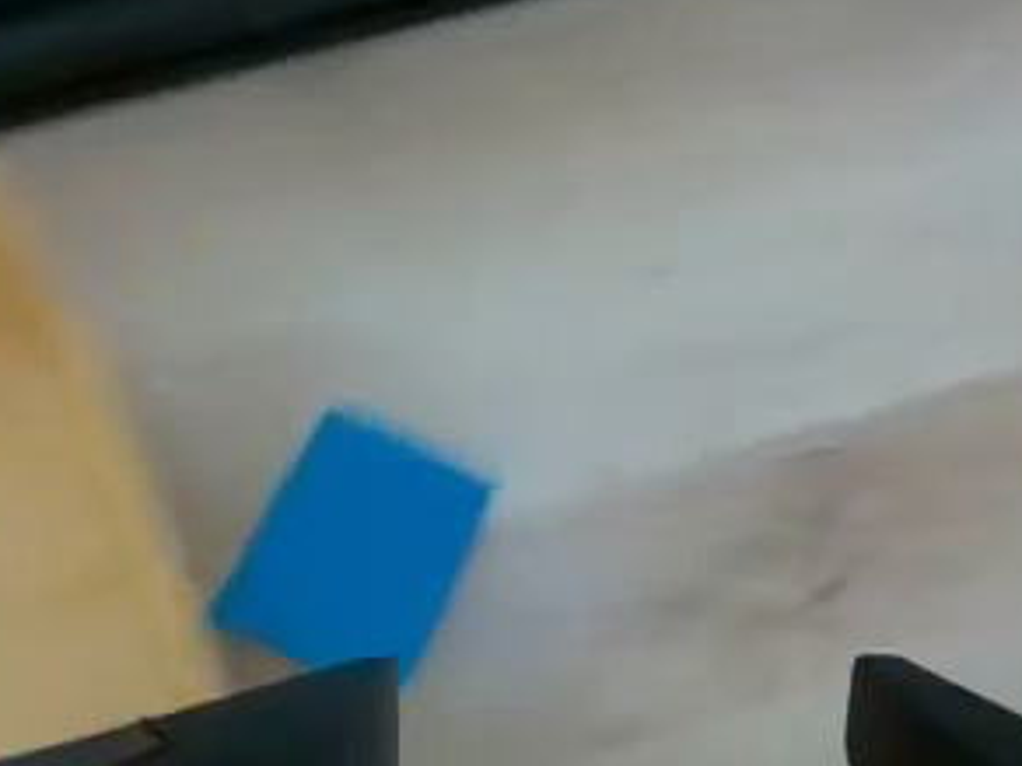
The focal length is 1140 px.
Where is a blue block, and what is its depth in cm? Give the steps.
Position in the image: (355, 550)
Edge pixels: (268, 506), (449, 606)
Apparent size = √((449 − 268)² + (606 − 506)²) = 207 px
Real size ≈ 3.4 cm
Depth = focal length × real size ÷ apparent size = 1140 × 3.4 ÷ 207 = 18.7 cm
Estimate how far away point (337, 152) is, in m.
0.209
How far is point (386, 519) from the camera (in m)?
0.185
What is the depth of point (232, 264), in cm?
20.5
